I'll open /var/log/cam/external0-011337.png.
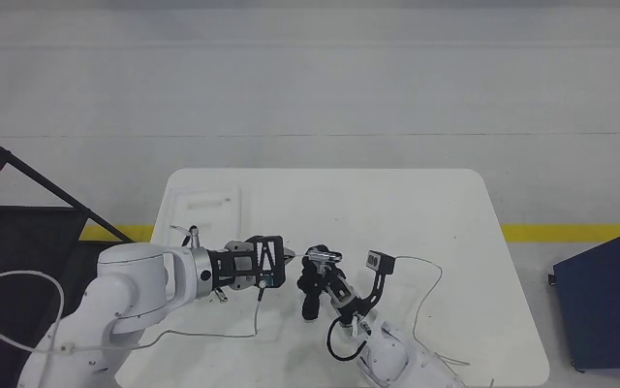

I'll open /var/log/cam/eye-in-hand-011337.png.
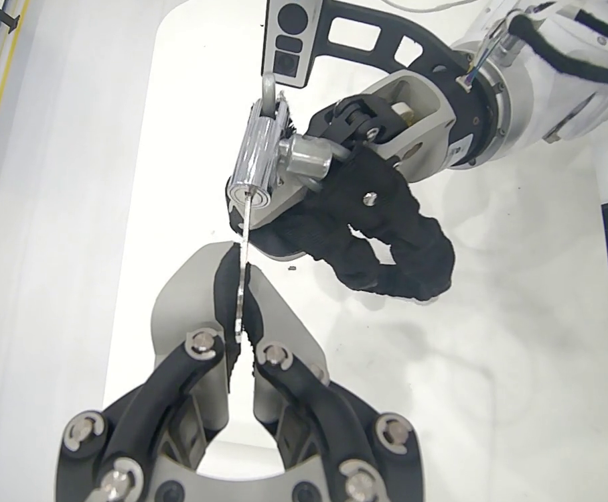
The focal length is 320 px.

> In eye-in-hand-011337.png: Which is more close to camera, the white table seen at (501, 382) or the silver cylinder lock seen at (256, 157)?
The silver cylinder lock
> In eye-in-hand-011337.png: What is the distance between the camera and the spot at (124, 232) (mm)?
About 1363 millimetres
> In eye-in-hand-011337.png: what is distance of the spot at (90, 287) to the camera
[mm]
About 1352 millimetres
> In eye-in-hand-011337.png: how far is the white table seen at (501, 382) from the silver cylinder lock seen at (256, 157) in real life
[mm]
About 306 millimetres
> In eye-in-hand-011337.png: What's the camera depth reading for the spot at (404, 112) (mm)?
About 193 millimetres
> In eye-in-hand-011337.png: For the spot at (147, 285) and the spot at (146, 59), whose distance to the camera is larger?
The spot at (146, 59)
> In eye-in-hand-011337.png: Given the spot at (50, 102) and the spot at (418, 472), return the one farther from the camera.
The spot at (50, 102)
